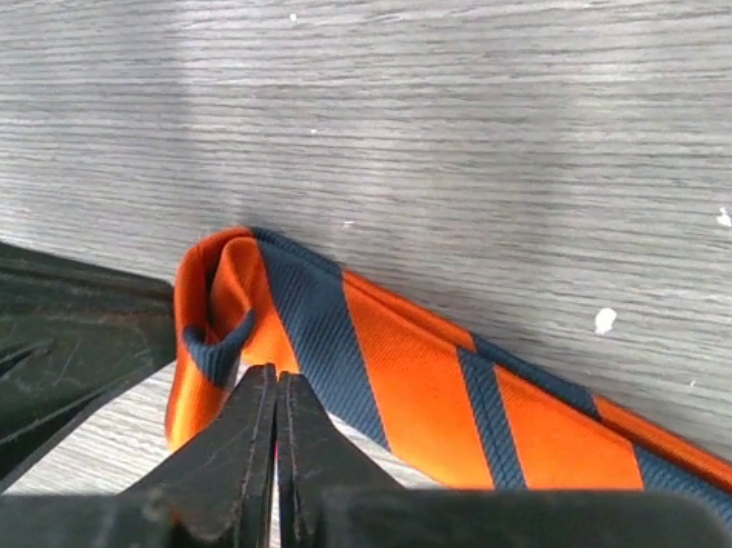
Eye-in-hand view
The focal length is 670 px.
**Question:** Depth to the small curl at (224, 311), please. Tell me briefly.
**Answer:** Seen from the camera, the small curl at (224, 311) lies at a depth of 15.5 cm.

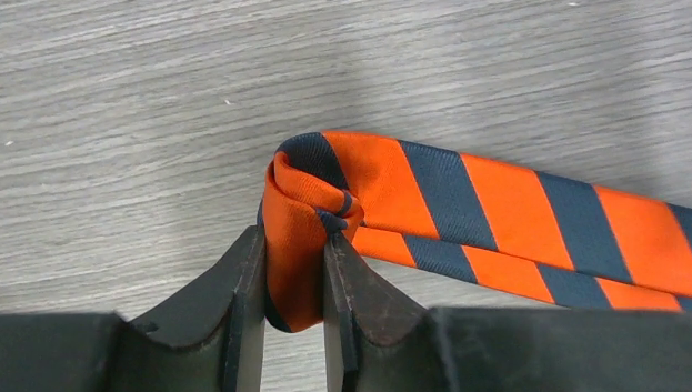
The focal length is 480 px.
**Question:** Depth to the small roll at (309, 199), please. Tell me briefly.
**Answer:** Seen from the camera, the small roll at (309, 199) lies at a depth of 13.2 cm.

